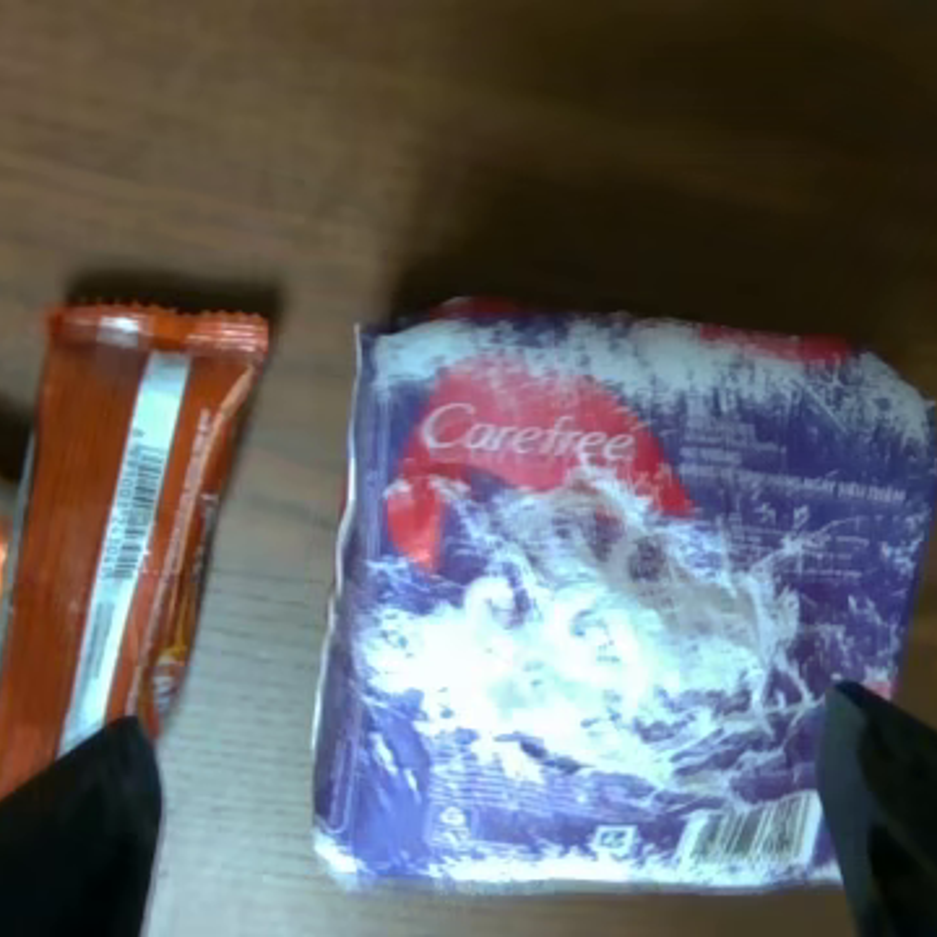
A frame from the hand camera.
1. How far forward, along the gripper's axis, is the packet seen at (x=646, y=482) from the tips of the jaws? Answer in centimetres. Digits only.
7.3
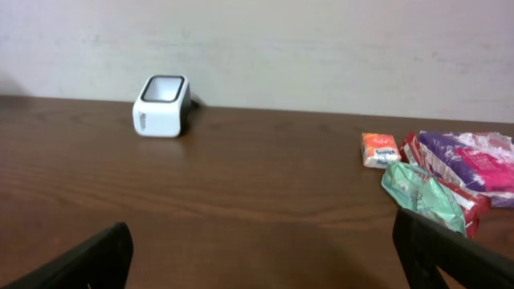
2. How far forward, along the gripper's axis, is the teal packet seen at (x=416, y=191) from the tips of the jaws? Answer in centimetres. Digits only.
20.8
